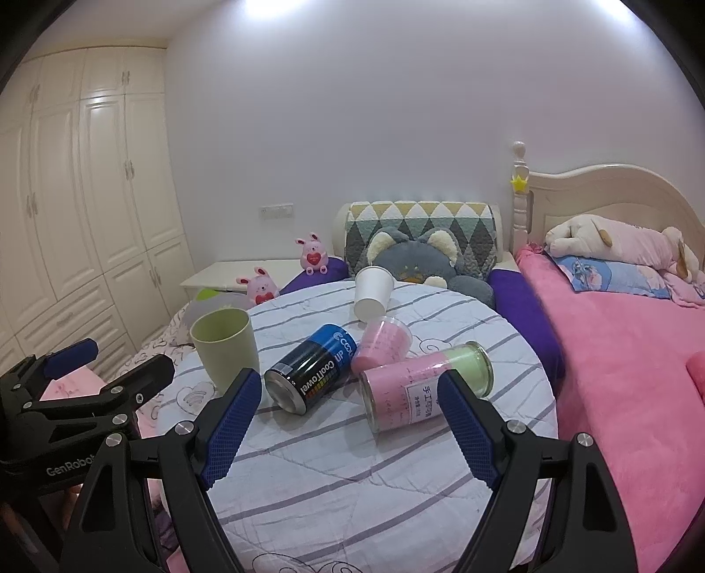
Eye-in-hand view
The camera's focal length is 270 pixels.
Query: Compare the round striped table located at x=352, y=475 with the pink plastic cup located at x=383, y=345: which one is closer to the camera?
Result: The round striped table.
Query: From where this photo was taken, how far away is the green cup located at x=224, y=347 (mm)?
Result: ~273 mm.
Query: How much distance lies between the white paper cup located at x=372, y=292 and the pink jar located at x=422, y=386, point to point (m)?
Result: ~0.226 m.
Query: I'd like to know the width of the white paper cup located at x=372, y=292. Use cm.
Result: ~5.9 cm.
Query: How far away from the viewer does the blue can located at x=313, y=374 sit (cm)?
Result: ~28.6 cm.
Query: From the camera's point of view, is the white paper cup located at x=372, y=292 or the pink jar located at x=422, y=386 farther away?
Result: The white paper cup.
